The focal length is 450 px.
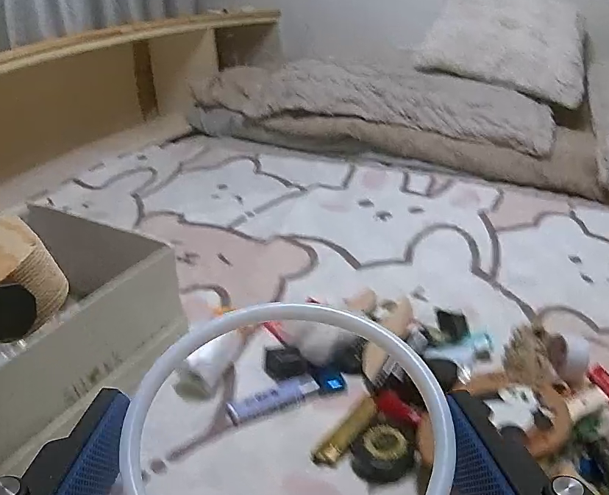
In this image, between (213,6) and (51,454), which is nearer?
(51,454)

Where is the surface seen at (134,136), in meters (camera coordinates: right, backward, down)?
(-0.439, -1.098, -0.293)

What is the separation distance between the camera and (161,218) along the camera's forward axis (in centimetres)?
71.1

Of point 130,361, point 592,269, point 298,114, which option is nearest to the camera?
point 130,361

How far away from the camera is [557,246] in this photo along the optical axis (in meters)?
0.566

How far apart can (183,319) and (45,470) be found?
35.3 centimetres

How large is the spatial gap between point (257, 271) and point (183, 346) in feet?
1.499

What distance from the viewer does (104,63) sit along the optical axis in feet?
3.589

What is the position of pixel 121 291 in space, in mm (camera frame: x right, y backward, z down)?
(-144, -336, 34)

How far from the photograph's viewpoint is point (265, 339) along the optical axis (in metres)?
0.450

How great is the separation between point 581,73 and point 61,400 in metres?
1.089

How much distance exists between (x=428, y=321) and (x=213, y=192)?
500mm

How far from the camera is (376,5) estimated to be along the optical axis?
3.913 feet

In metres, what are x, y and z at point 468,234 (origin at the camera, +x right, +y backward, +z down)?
(0.231, -0.610, -0.019)

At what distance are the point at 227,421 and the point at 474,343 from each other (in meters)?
0.232

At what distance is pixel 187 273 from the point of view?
572 millimetres

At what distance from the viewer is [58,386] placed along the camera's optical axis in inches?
11.32

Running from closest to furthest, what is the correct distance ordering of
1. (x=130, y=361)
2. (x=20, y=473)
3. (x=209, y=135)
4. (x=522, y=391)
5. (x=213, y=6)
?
(x=20, y=473), (x=522, y=391), (x=130, y=361), (x=209, y=135), (x=213, y=6)

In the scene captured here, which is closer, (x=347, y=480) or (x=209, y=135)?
(x=347, y=480)

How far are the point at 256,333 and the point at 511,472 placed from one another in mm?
399

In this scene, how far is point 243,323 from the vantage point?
12.6 cm

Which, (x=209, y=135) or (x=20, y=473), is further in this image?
(x=209, y=135)

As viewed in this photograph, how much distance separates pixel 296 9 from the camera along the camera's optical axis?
51.69 inches
